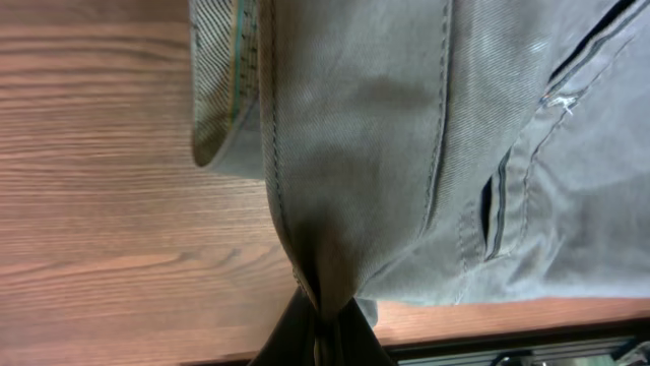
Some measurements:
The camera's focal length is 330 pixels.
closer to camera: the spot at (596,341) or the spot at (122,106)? spot at (122,106)
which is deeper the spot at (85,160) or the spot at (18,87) spot at (85,160)
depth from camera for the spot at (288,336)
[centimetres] 6.4
